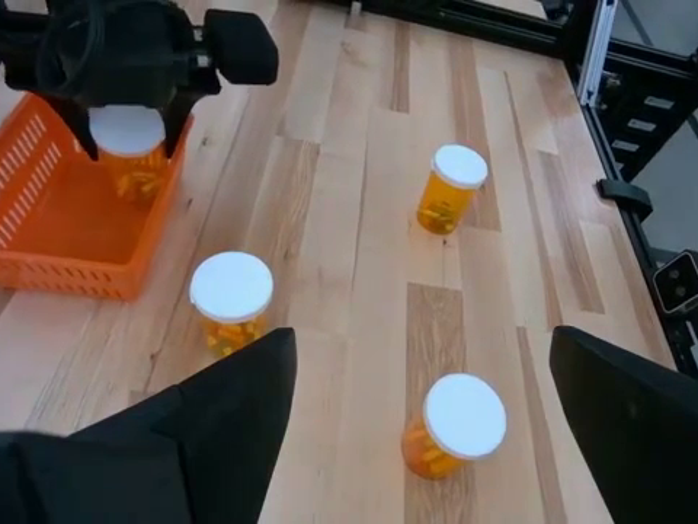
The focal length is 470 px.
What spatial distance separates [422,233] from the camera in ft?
1.348

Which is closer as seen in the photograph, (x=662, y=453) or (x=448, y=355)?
(x=662, y=453)

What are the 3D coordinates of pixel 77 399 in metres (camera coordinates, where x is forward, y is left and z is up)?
(0.286, 0.158, -0.080)

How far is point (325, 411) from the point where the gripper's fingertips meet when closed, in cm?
21.2

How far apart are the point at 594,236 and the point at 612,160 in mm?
144

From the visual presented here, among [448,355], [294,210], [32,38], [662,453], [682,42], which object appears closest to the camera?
[662,453]

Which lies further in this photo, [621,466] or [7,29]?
[7,29]

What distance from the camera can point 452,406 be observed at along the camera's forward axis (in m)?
0.247

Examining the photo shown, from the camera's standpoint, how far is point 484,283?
15.27 inches

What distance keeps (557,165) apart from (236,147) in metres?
0.340

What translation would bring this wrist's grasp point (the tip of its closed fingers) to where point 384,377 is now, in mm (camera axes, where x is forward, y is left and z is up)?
(216, -6, -60)

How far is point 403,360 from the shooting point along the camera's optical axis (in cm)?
33.4

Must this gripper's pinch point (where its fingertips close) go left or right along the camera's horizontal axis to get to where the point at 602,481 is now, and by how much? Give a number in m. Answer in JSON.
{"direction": "right", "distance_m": 0.028}

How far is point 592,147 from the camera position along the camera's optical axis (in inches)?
21.28

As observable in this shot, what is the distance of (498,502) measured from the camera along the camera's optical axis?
28.4 cm

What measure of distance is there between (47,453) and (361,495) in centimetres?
26.6

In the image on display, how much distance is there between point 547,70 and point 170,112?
1.736ft

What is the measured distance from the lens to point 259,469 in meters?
0.085

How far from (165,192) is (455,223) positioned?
0.231 m

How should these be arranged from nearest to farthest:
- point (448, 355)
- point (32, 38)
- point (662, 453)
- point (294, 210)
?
point (662, 453) → point (32, 38) → point (448, 355) → point (294, 210)

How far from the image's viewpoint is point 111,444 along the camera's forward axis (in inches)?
2.25

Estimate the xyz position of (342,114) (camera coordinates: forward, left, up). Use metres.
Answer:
(0.493, 0.006, 0.153)

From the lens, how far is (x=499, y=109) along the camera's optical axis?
1.814ft

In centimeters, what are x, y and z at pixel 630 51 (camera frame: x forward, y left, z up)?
(67.2, -42.2, 31.6)

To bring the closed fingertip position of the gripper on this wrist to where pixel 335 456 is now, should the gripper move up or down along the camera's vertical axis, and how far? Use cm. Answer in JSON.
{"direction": "down", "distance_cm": 9.9}

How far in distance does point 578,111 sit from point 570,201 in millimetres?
184

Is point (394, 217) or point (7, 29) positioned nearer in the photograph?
point (7, 29)
